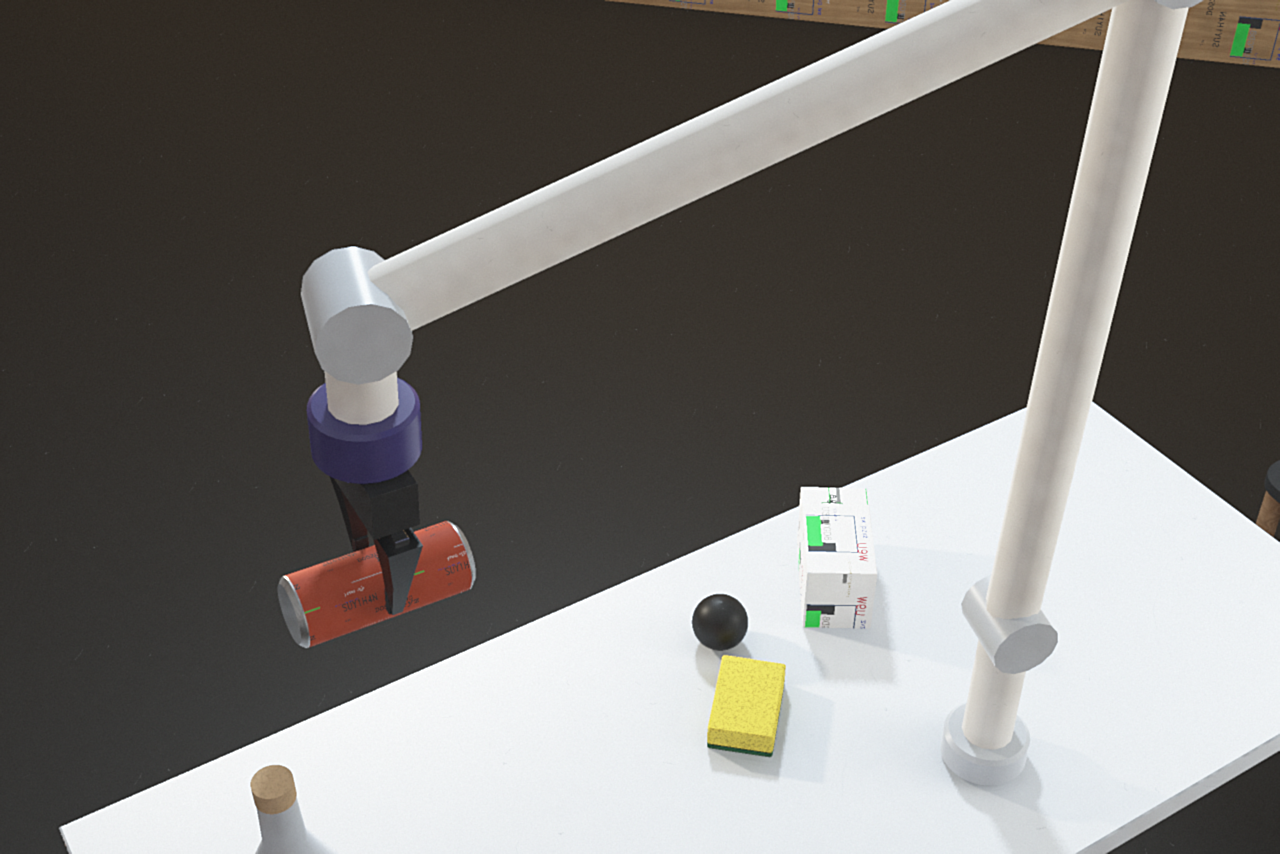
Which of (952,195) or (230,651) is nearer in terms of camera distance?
(230,651)

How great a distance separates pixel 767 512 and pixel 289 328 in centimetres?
108.7

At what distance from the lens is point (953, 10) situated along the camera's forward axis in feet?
3.342

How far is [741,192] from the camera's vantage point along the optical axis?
3.722 metres

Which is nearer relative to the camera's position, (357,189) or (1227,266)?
(1227,266)

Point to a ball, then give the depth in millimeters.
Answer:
(720, 622), 1602 millimeters

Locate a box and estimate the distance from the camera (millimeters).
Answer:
[836, 558], 1629 millimeters

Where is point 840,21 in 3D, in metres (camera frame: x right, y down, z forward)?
(0.536, -1.084, 4.381)

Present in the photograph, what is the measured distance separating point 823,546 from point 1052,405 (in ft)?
1.436

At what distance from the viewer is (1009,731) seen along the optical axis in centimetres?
149.0

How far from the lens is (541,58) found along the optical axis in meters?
4.234

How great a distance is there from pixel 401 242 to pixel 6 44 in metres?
1.491

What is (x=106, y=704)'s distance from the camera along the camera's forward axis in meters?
2.553

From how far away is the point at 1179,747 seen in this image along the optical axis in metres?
1.543

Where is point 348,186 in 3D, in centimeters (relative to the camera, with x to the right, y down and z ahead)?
(-66.6, -55.0, 374.7)

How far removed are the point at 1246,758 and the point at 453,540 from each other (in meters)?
0.823

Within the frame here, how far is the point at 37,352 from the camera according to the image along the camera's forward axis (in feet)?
10.697

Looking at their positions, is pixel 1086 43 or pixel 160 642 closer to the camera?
pixel 160 642

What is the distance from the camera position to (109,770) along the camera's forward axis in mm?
2453
